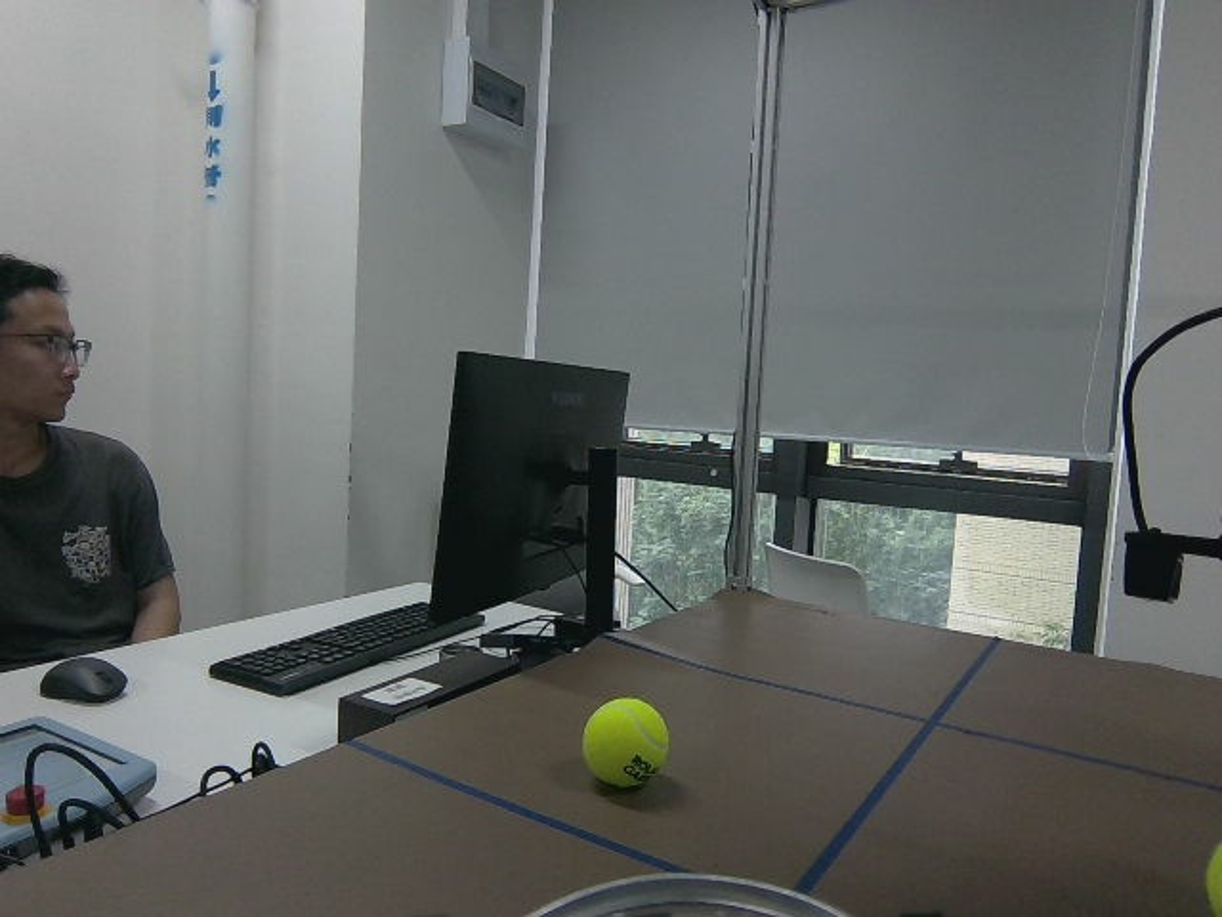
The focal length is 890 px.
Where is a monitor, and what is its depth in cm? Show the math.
Location: (537, 428)
Opposite edges: (522, 597), (548, 364)
Apparent size = sqrt((548 - 522)^2 + (597 - 364)^2) = 234 px
Real size: about 31.9 cm
Distance from the camera = focal length * real size / apparent size = 890 * 31.9 / 234 = 121.3 cm
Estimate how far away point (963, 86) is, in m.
2.333
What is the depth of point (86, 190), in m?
2.393
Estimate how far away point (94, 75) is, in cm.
237.8
